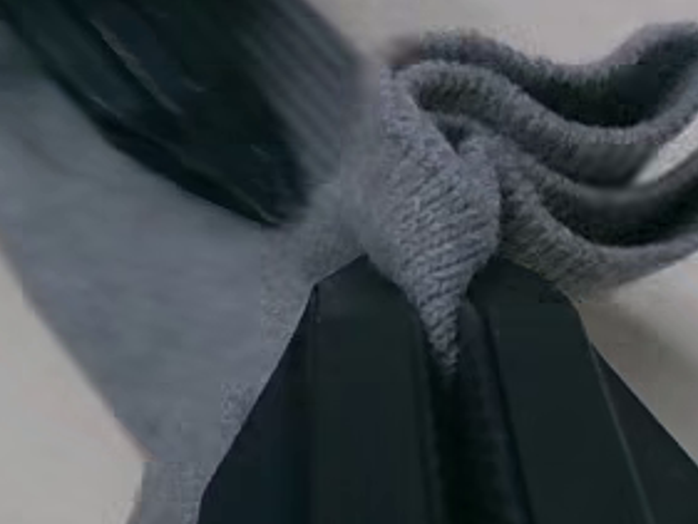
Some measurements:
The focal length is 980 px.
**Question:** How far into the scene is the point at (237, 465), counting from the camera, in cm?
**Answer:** 7.0 cm

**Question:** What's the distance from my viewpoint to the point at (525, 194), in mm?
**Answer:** 92 mm

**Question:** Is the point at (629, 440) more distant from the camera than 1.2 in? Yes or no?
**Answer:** Yes

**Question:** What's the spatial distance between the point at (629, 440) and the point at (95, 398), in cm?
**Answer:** 12.4 cm

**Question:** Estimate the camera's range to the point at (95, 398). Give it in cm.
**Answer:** 17.4 cm

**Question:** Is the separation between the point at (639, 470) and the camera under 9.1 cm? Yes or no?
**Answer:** Yes

